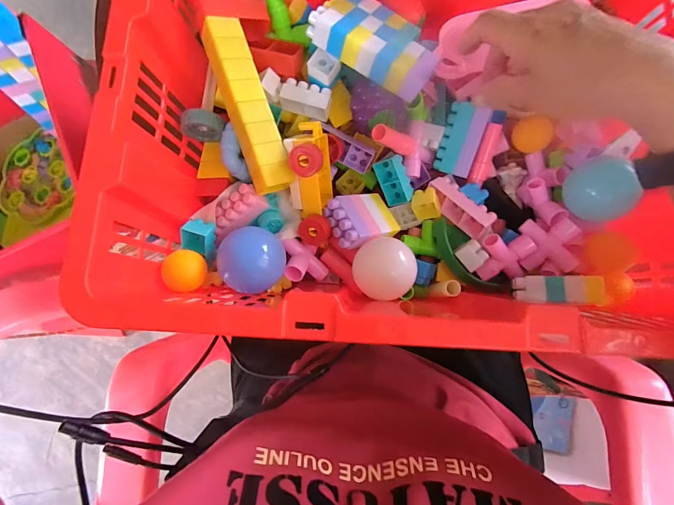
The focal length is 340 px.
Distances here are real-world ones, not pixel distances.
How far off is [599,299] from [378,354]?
215mm

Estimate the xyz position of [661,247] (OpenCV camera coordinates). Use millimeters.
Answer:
(265, -4, 278)

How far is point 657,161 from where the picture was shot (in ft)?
0.638

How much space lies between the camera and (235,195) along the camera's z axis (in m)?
0.313

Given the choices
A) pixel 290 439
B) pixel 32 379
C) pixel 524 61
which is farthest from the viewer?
pixel 32 379

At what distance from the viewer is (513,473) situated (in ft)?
0.737

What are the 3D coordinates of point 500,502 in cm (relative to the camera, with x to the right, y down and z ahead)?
(10.0, 15.2, 20.7)

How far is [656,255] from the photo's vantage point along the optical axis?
0.926 feet

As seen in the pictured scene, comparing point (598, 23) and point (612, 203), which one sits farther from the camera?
point (612, 203)

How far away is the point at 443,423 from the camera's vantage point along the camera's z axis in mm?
283

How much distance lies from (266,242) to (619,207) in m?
0.307

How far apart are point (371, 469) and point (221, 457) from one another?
4.05 inches

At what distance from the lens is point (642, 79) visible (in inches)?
7.28

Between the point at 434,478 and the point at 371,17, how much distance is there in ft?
1.208

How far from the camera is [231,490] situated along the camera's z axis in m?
0.207

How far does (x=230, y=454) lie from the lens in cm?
22.6

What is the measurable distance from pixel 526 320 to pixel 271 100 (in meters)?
0.285

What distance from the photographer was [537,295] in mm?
297

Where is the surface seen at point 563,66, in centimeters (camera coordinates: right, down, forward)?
(13.9, -11.4, 20.9)

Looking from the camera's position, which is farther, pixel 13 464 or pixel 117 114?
pixel 13 464

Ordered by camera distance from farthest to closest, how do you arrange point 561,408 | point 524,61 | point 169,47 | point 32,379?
point 32,379 > point 561,408 > point 169,47 > point 524,61

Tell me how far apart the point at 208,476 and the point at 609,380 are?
373mm
